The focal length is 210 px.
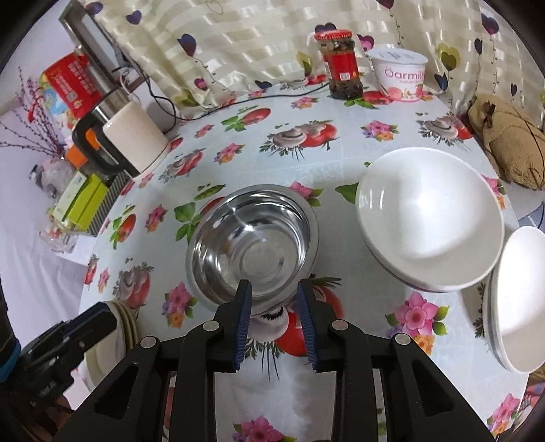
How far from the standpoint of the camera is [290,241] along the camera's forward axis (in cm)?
20.2

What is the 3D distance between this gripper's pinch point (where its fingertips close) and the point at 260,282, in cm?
6.6

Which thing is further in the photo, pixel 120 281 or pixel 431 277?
pixel 120 281

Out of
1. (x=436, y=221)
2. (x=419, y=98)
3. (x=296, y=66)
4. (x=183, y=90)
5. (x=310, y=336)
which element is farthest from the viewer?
(x=183, y=90)

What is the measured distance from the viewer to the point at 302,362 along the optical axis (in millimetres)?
147

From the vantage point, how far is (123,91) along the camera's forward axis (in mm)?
315

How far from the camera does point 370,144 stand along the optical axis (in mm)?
237

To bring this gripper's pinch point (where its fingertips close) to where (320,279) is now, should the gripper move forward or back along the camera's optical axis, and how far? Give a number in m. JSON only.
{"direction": "forward", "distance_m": 0.049}

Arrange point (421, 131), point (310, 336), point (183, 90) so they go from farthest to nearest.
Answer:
1. point (183, 90)
2. point (421, 131)
3. point (310, 336)

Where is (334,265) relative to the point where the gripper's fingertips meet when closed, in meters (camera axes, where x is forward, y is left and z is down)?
(0.051, -0.055, -0.006)

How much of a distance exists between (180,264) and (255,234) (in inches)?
4.41

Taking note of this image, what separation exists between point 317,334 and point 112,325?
15.2 cm

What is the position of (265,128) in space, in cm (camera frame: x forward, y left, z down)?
(34.1, 1.1, -18.3)

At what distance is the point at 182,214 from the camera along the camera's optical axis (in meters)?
0.297

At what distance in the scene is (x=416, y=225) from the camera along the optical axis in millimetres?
136

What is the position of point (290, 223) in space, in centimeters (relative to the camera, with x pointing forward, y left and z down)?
(19.7, -1.7, -0.8)

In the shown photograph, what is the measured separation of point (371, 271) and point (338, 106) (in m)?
0.295

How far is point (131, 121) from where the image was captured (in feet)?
1.145

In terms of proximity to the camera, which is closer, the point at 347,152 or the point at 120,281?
the point at 347,152

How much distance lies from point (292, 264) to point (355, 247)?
0.198 ft

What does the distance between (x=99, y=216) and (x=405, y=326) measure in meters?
0.658

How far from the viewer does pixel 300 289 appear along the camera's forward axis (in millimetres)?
112

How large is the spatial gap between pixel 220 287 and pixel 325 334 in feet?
0.432

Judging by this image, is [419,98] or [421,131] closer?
[421,131]

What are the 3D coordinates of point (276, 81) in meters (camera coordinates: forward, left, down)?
(0.423, -0.010, -0.373)

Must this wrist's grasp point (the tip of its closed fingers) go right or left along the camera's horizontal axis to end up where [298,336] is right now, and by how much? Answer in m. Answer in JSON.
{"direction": "right", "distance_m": 0.021}

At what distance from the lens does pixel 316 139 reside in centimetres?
27.7
